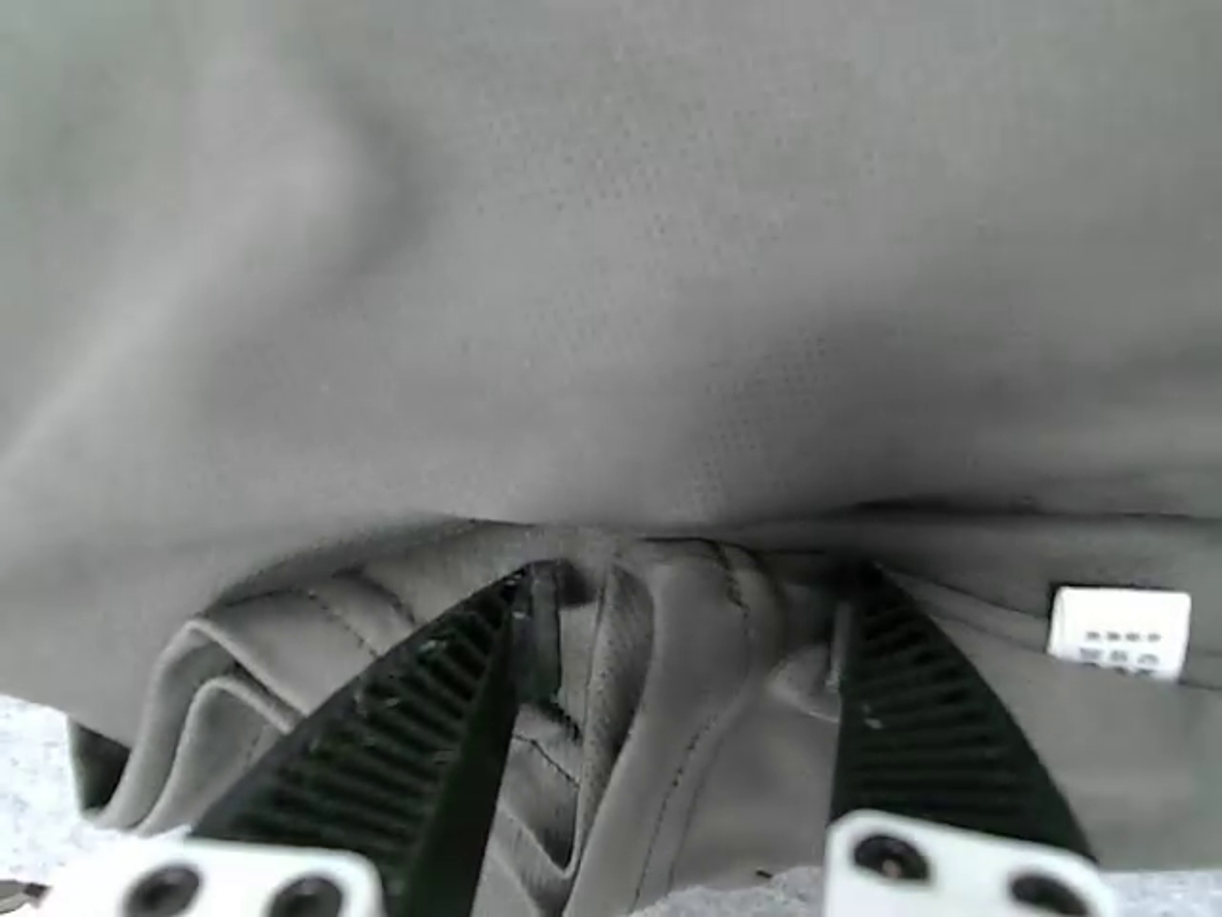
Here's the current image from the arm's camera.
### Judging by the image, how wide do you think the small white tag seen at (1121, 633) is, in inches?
approximately 0.9 in

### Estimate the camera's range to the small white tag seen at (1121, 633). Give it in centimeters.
approximately 14.9 cm

